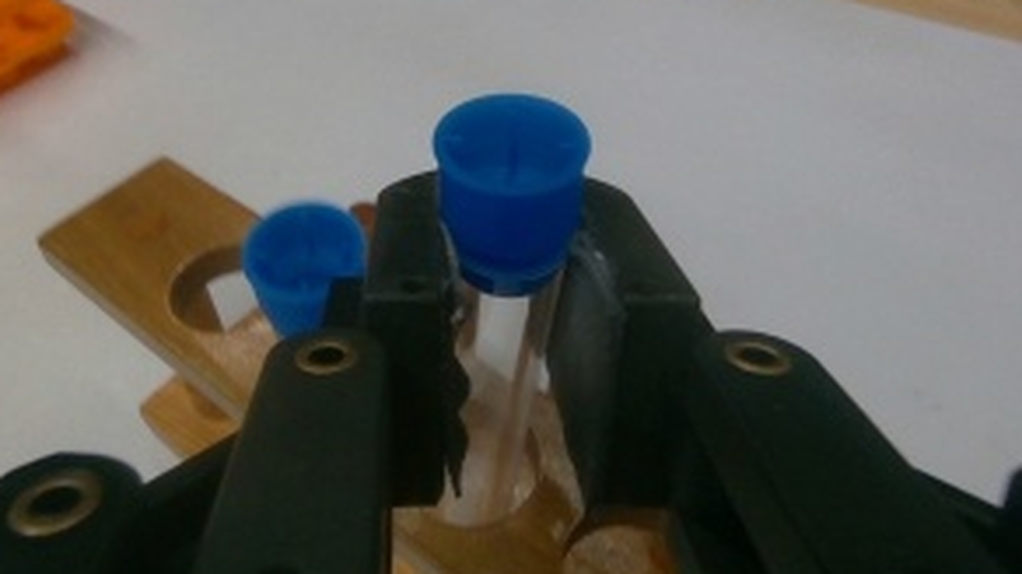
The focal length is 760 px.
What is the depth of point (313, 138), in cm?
31.8
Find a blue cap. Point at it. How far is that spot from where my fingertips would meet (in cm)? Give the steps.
Where the fingertips would meet: pixel (482, 242), depth ≈ 11.2 cm
Blue cap: pixel (512, 187), depth ≈ 7.3 cm
Ahead = object depth - fingertip depth = 7.3 - 11.2 = -3.9 cm
Right of the fingertips ≈ 0.0 cm
Down from the fingertips ≈ -0.8 cm
Total distance = √(ahead² + right² + down²) = √((-3.9)² + 0.0² + (-0.8)²) = 4.0 cm
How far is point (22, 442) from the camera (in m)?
0.22
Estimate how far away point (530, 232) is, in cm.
7.5
